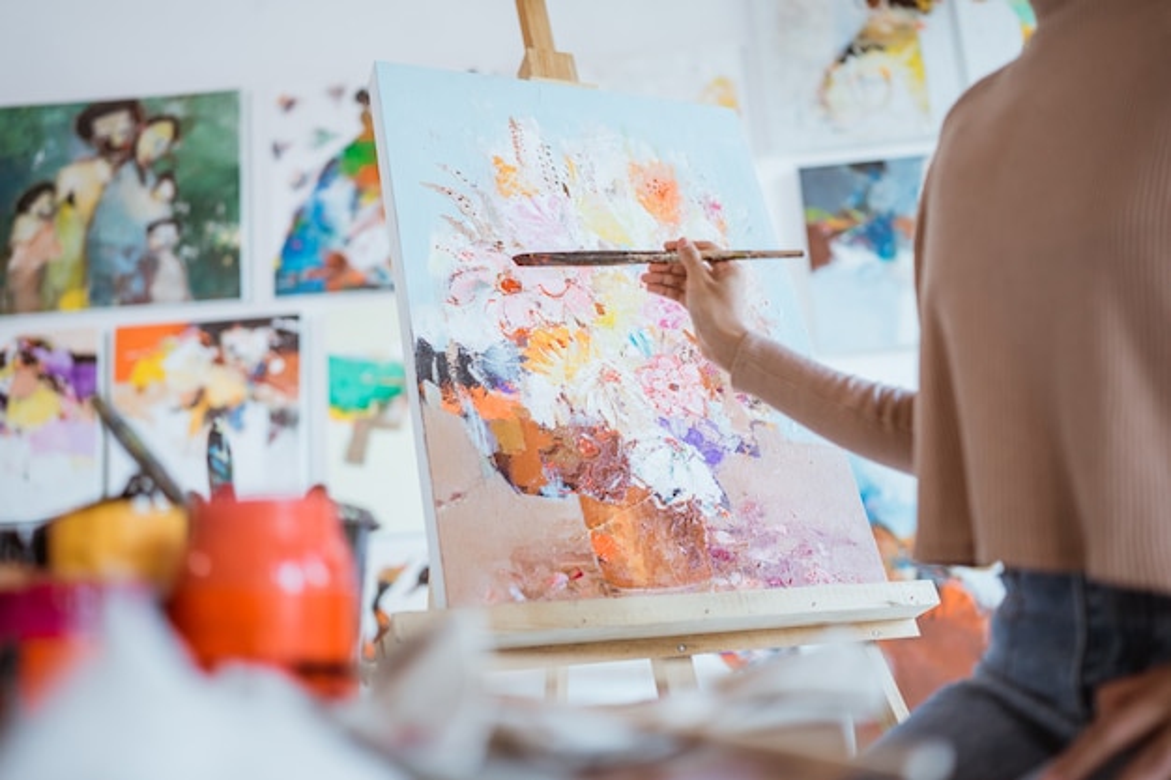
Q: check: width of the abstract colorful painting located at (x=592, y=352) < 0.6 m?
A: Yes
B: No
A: A
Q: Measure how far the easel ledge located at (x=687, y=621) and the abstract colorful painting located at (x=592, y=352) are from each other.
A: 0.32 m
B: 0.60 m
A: A
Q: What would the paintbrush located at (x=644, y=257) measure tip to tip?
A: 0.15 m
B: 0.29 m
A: B
